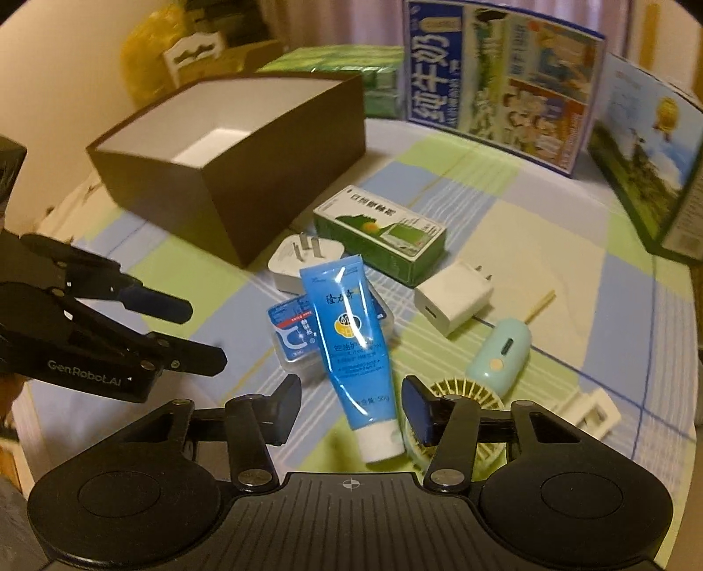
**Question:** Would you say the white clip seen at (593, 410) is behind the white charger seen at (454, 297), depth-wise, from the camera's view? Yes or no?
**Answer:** no

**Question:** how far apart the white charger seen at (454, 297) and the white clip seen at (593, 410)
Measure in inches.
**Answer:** 5.4 inches

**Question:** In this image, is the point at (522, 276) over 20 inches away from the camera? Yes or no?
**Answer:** no

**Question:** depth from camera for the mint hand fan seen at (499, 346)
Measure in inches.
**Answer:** 8.1 inches

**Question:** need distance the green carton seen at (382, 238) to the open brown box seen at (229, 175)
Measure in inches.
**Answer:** 5.5 inches

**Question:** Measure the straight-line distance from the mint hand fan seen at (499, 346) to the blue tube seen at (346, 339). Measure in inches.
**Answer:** 4.1 inches

